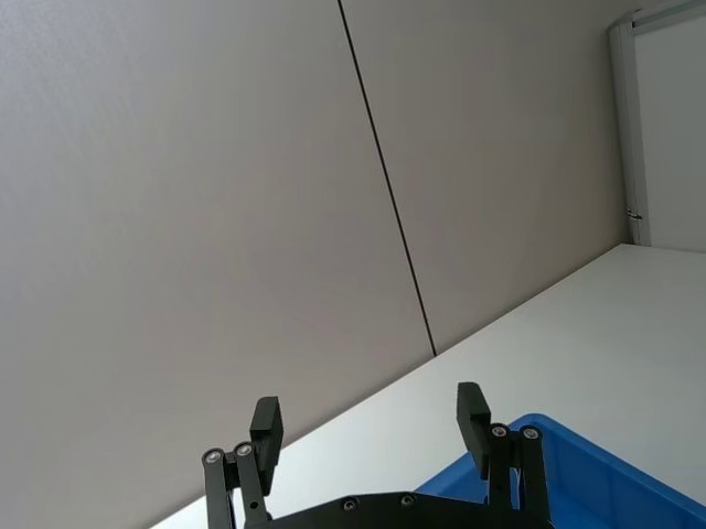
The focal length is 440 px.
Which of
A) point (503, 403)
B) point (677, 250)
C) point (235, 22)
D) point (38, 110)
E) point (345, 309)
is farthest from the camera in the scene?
point (677, 250)

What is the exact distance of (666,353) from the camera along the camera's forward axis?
0.485 metres

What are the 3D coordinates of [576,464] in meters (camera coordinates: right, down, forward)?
(0.169, 0.158, 0.328)

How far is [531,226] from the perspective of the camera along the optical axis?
26.13 inches

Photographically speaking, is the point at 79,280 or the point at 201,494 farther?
the point at 201,494

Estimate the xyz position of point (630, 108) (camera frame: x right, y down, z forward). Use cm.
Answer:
(42.6, -23.1, 66.6)

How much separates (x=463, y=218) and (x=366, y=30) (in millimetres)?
271

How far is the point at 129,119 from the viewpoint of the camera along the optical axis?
406 mm

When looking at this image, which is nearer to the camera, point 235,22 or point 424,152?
point 235,22

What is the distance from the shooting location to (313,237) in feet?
1.671

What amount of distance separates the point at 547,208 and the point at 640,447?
0.383m

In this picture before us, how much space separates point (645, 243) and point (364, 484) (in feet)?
2.037

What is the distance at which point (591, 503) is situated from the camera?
0.330 m

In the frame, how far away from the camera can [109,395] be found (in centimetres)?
42.8

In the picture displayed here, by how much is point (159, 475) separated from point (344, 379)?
0.758 ft

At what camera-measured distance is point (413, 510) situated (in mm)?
132

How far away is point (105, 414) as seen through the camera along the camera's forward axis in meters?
0.428

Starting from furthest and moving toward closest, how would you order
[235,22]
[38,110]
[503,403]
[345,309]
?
[345,309] → [503,403] → [235,22] → [38,110]

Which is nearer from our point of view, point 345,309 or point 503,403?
point 503,403

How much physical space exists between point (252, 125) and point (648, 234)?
659 millimetres

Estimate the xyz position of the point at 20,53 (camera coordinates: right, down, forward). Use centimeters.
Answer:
(-28.2, -17.3, 36.3)

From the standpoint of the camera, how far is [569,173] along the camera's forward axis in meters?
0.682

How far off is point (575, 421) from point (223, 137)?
0.458 metres
